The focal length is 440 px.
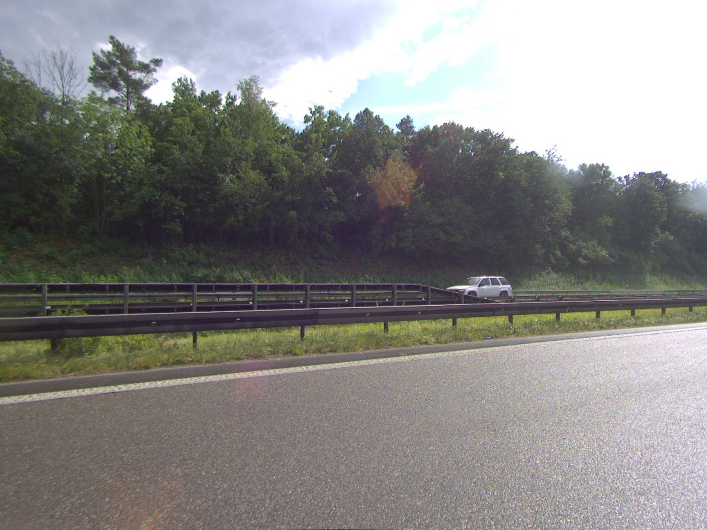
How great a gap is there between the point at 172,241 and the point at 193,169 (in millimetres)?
6198

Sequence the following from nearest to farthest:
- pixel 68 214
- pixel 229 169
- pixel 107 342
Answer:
pixel 107 342, pixel 68 214, pixel 229 169

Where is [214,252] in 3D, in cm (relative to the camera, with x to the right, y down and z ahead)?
(-1114, -97, 3472)

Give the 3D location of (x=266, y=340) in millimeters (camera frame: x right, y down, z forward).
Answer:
(-1523, 1268, 7552)

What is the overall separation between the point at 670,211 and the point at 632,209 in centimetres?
1621

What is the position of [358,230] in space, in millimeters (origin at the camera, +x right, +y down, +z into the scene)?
(496, -3354, 43960)

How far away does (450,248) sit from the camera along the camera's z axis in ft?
168

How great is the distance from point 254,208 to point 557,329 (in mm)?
29420

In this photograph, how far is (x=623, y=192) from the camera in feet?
227

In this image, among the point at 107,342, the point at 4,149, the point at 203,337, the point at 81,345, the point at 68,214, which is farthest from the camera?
the point at 68,214

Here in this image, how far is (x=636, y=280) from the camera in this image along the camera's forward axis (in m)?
61.6

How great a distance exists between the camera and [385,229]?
44.5 metres

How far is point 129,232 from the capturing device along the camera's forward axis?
3726 centimetres

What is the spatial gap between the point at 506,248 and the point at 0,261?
45.9 meters

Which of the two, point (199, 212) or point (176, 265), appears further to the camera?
point (199, 212)

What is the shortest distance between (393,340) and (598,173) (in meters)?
71.6

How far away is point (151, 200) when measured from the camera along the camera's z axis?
1248 inches

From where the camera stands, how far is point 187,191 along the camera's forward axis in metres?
34.3

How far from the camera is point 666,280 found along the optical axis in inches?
2553

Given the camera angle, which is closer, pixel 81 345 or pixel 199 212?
pixel 81 345

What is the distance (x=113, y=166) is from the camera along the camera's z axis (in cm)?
3534

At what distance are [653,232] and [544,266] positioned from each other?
88.2ft

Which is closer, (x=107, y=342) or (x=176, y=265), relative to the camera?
(x=107, y=342)
